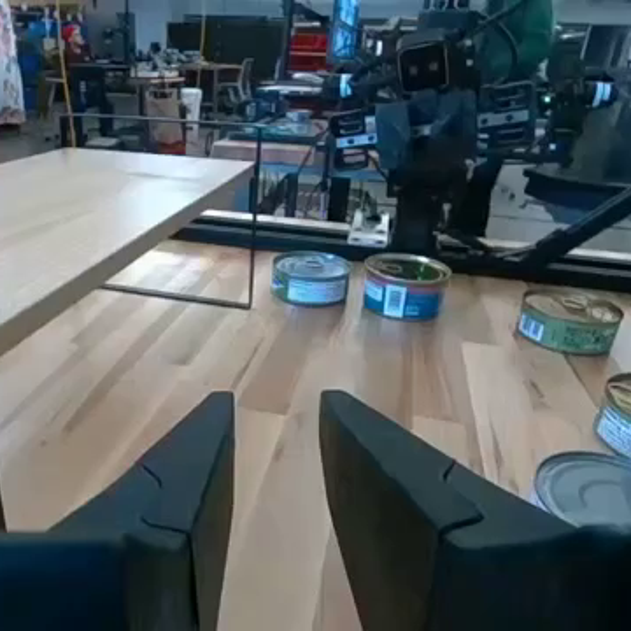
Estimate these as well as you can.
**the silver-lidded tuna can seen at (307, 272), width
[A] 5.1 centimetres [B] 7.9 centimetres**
[B] 7.9 centimetres

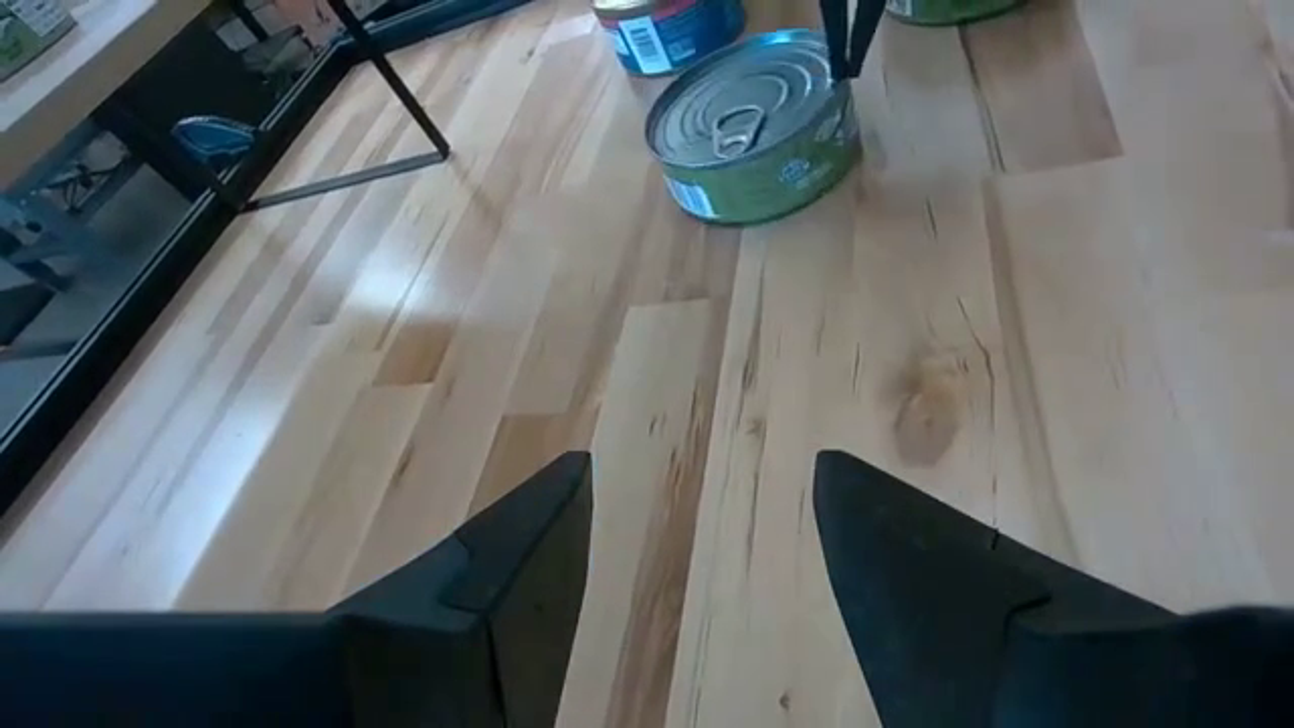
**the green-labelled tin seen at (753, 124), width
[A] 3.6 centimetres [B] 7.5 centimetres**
[B] 7.5 centimetres

